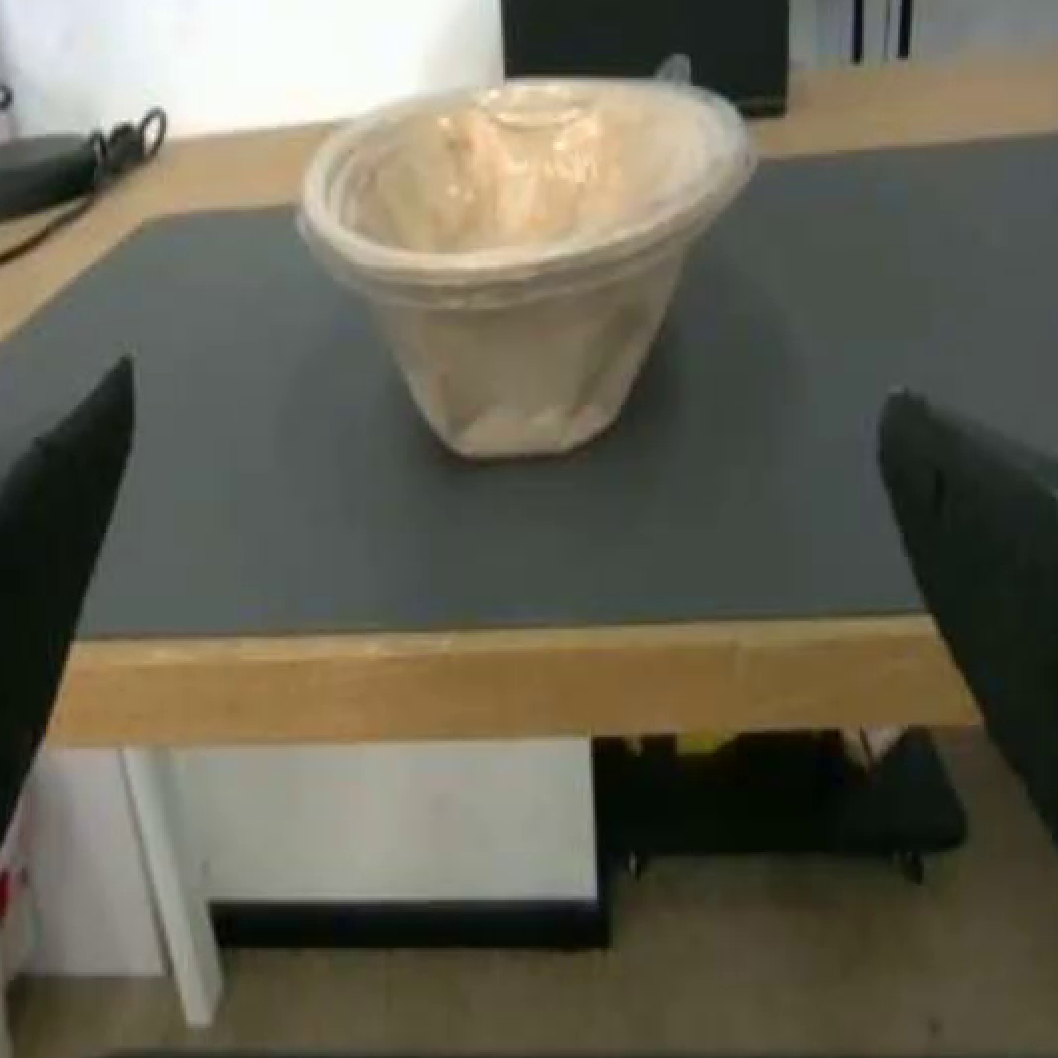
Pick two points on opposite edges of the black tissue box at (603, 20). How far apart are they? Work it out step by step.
True size ≈ 19.3 cm
Edges: (502, 20), (787, 20)
Size in the image = 787 − 502 = 285 px
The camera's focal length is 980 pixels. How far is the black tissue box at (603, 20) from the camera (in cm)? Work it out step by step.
Depth = focal length × true size / size in the image = 980 × 19.3 / 285 = 66.4 cm
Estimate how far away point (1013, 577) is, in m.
0.098
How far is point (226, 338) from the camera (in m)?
0.448
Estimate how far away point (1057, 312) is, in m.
0.370
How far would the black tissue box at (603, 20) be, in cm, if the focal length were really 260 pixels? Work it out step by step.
Depth = focal length × true size / size in the image = 260 × 19.3 / 285 = 17.6 cm
